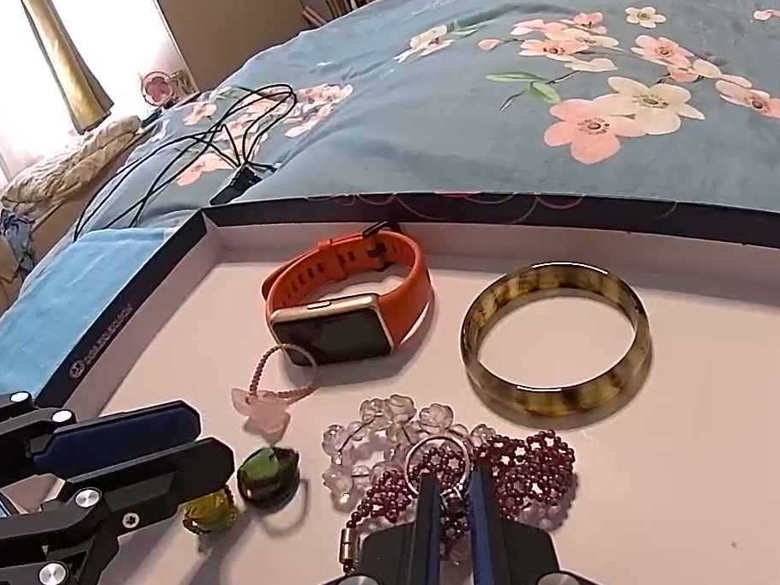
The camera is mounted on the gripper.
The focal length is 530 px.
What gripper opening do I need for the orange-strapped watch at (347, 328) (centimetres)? 6.0
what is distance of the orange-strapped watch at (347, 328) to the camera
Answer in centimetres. 17.9
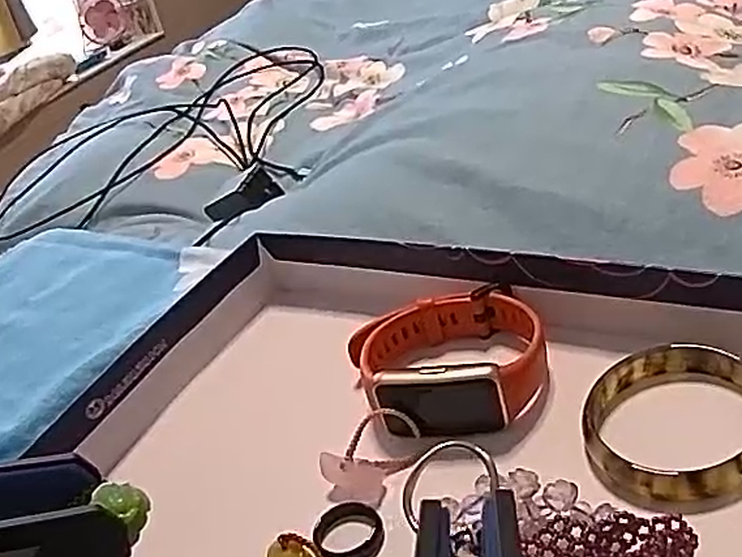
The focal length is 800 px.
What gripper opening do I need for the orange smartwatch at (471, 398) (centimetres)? 6.1
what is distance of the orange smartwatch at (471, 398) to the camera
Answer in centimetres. 25.8
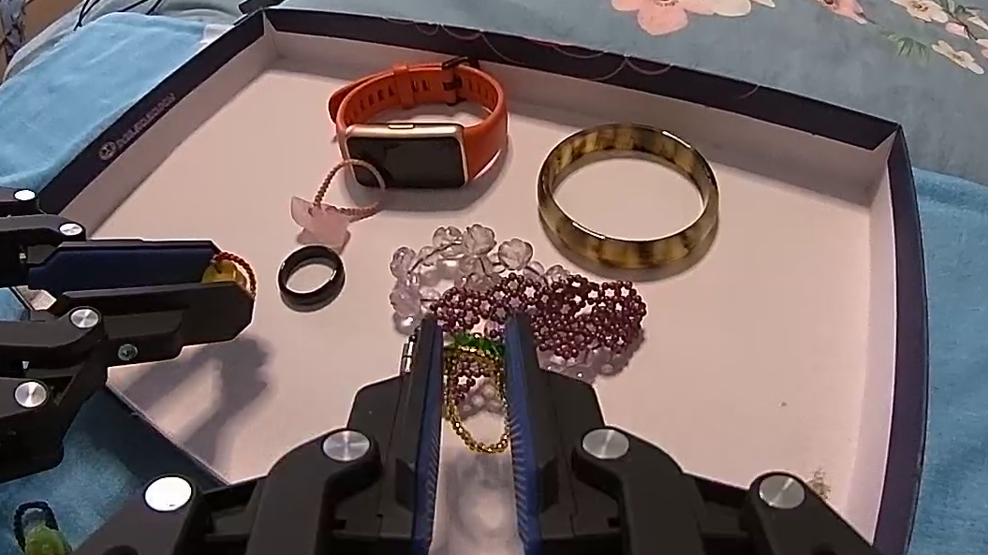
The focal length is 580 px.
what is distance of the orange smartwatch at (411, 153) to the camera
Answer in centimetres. 19.7
